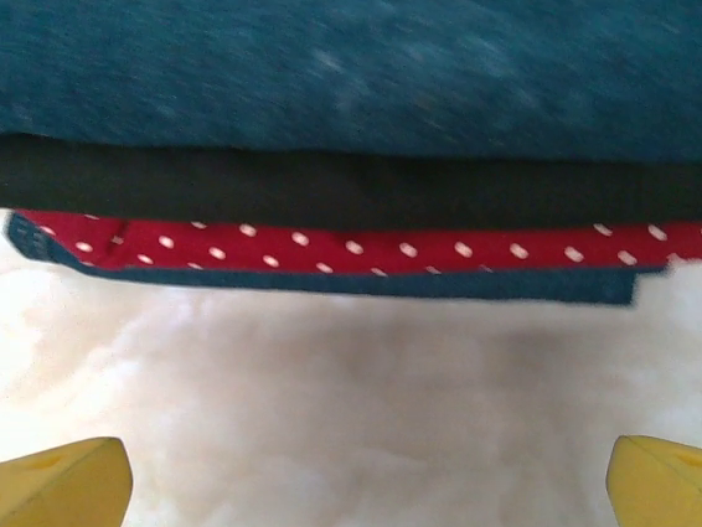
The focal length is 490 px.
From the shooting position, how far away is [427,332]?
0.174 metres

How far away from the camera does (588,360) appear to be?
0.533 ft

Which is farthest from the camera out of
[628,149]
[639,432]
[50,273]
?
[50,273]

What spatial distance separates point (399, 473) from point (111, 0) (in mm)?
146

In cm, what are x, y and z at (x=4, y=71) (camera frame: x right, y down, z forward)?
(-7.6, -4.2, 11.0)

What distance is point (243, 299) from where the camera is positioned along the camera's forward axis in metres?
0.189

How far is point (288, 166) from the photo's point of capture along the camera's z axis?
0.392ft

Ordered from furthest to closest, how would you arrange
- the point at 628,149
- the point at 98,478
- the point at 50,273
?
the point at 50,273
the point at 628,149
the point at 98,478

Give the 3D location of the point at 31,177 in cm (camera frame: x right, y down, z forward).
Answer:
(-7.9, -2.1, 12.3)

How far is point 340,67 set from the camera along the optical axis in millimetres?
103

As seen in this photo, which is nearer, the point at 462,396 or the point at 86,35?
the point at 86,35

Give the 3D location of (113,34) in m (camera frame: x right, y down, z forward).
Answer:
(-0.051, -0.049, 0.107)

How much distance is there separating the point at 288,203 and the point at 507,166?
0.177ft

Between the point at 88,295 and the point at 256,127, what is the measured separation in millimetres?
128

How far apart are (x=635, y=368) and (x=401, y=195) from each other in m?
0.107

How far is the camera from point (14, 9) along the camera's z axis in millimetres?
110

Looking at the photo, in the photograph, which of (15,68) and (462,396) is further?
(462,396)

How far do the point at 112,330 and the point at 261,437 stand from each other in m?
0.074

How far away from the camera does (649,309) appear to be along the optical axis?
0.171 metres

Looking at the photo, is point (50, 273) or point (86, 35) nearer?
point (86, 35)

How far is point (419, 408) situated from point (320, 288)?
2.09 inches

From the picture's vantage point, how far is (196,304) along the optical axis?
0.624ft

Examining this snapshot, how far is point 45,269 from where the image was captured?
0.676 ft
